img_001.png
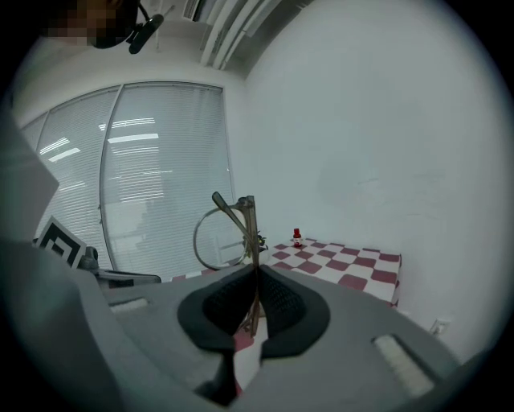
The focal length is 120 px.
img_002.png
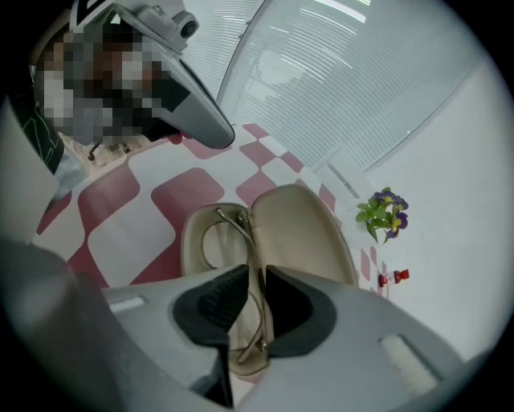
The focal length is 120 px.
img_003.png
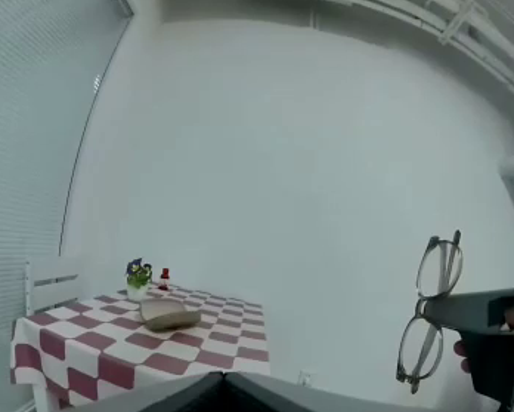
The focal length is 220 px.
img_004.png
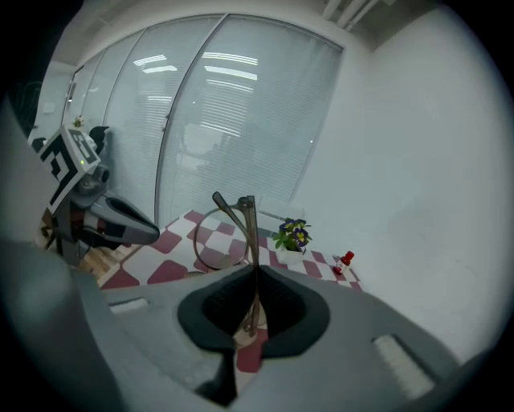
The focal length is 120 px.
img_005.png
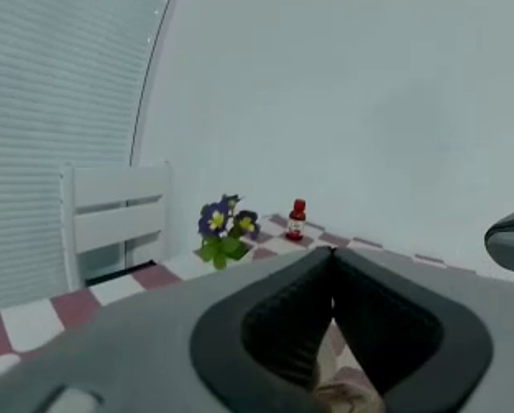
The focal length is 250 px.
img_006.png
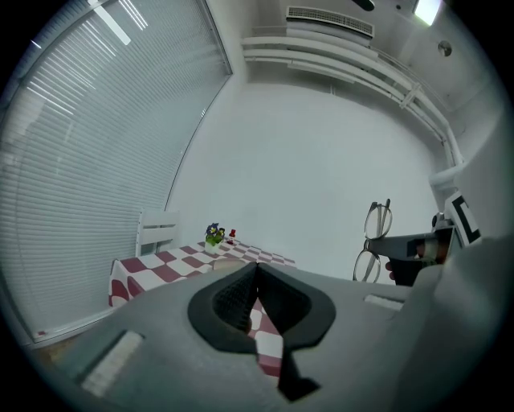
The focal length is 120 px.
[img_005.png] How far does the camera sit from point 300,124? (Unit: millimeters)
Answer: ~725 mm.
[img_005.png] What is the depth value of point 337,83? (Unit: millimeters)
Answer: ~634 mm.
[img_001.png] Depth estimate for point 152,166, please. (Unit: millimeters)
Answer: ~716 mm.
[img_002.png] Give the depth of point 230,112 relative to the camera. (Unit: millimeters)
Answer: ~759 mm.
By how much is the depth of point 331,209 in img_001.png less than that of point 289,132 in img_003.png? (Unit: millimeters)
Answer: 677 mm.
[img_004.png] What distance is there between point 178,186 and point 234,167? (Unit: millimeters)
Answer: ~490 mm.
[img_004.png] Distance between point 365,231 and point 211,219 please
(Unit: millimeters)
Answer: ~704 mm.
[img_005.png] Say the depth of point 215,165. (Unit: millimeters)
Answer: ~938 mm.
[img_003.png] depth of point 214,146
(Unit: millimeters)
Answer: ~1228 mm.
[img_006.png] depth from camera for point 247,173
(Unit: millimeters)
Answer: ~1004 mm.
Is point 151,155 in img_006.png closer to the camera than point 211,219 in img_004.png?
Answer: Nope.
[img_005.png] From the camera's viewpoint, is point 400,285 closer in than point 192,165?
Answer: Yep.
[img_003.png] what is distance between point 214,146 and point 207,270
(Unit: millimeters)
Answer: ~672 mm.
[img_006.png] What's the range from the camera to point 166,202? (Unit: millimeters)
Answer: ~805 mm.
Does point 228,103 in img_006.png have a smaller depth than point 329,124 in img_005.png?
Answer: Nope.
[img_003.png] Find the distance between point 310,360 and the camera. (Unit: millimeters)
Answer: ~1024 mm.
